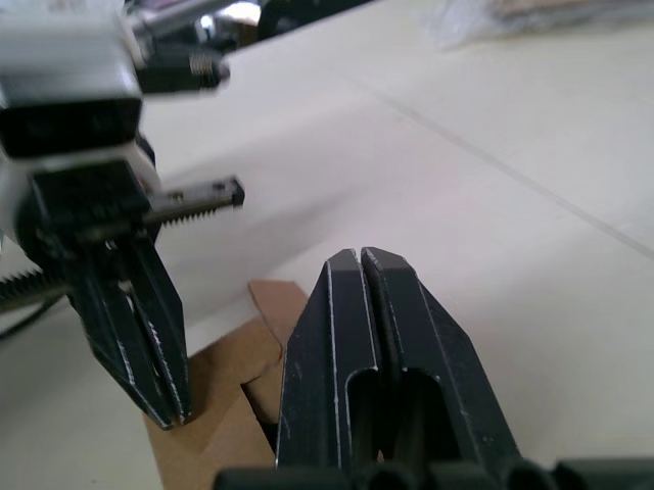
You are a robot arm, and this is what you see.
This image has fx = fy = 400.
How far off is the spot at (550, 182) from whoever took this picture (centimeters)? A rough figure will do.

The spot at (550, 182) has a depth from the camera of 29cm.

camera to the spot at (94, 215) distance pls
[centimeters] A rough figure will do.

The camera sees the spot at (94, 215) at a depth of 14cm.

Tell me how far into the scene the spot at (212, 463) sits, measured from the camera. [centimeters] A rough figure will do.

Relative to the camera, the spot at (212, 463) sits at a depth of 13cm.

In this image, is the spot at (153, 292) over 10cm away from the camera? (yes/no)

yes

